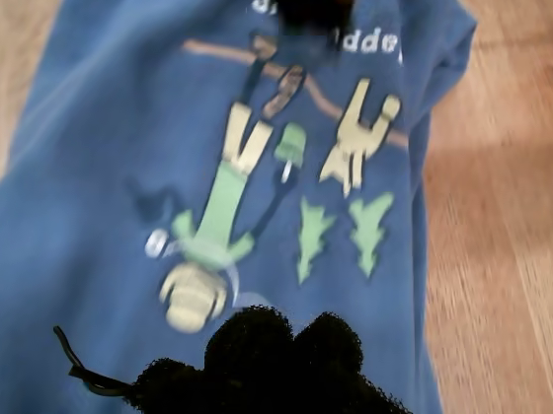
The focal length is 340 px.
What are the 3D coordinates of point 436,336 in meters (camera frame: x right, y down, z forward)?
(0.085, 0.069, 0.182)

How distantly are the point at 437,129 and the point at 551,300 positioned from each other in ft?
0.387

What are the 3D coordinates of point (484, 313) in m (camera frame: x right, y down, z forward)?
(0.114, 0.059, 0.188)

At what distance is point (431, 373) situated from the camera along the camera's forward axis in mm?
176

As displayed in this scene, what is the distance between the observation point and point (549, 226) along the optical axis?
0.206 m

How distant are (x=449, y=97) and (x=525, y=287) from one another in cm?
12.2

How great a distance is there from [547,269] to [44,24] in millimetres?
319

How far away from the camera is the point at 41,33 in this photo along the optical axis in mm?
188

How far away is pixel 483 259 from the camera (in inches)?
7.68

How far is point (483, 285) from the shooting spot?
0.629 feet

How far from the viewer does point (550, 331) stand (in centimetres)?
19.2

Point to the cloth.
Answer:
[82, 220]

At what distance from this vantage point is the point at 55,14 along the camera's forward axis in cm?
18.6

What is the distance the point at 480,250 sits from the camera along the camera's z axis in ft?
0.643
